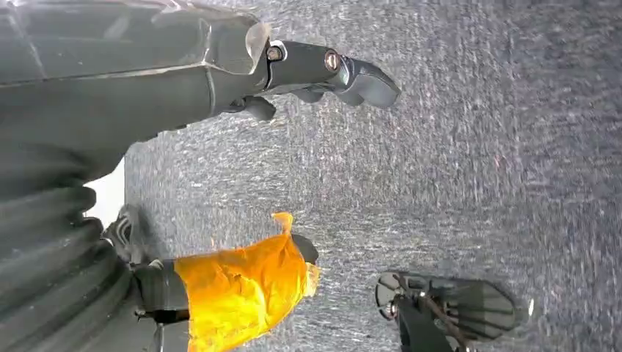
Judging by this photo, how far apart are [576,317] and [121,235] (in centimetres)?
135.7

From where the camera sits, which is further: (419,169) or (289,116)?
(289,116)

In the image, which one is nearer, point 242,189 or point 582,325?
point 582,325

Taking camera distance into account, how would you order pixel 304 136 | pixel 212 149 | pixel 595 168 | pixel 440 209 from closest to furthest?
pixel 595 168
pixel 440 209
pixel 304 136
pixel 212 149

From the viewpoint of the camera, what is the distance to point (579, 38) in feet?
1.494

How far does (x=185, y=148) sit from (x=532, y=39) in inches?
36.87

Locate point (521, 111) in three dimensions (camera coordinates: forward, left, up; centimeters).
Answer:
(49.7, -32.7, 10.5)

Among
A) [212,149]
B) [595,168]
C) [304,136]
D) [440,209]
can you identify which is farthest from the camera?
[212,149]

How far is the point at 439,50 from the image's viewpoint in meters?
0.566

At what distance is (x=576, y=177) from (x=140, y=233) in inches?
51.07

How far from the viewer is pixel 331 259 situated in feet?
2.305

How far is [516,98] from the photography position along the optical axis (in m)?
0.500

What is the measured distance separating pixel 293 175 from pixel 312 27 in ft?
1.138

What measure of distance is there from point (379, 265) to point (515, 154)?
1.050 feet

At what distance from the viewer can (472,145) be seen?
21.19 inches

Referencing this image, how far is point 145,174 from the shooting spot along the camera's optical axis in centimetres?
116.2

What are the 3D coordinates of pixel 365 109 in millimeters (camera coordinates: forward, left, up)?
(650, -102, 141)

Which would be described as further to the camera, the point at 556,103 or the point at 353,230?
the point at 353,230

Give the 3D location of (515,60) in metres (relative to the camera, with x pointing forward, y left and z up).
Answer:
(0.500, -0.320, 0.189)

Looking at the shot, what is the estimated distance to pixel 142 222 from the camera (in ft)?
3.865

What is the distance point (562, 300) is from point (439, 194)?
0.237 metres

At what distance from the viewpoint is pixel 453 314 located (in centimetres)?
53.5

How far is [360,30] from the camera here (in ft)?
2.146
